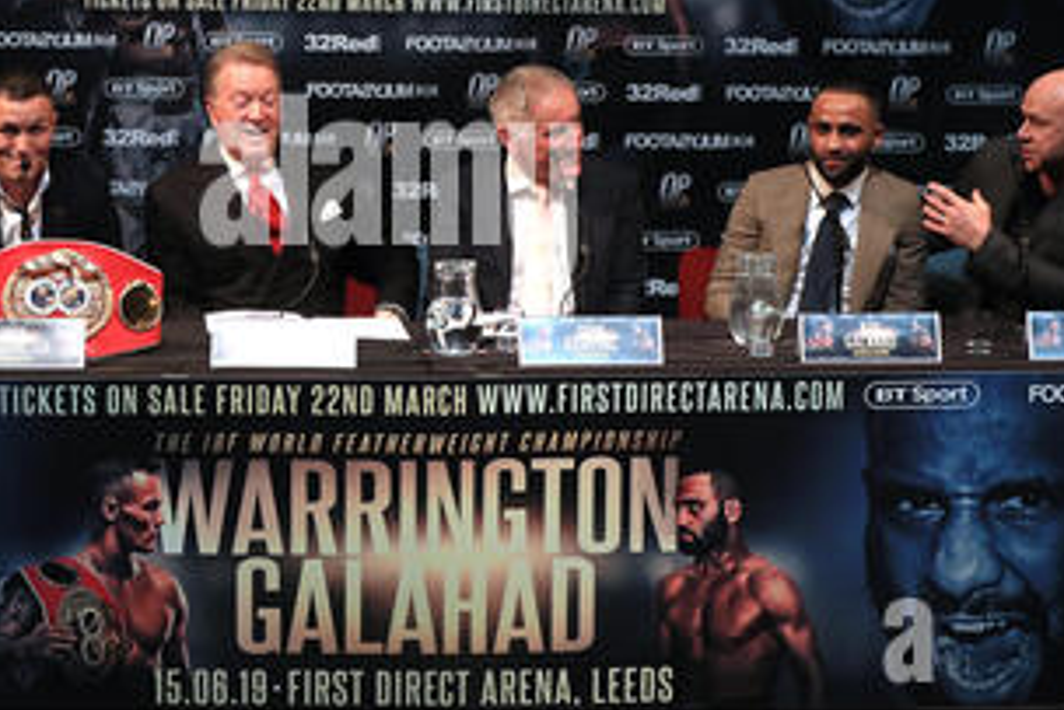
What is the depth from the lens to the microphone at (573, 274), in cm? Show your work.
Edges: (578, 240), (570, 315)
True size across the view: about 17.2 cm
Size in pixels = sqrt((578 - 570)^2 + (315 - 240)^2) = 75 px
Focal length: about 1720 px
Distance = focal length * true size / size in pixels = 1720 * 17.2 / 75 = 394.5 cm
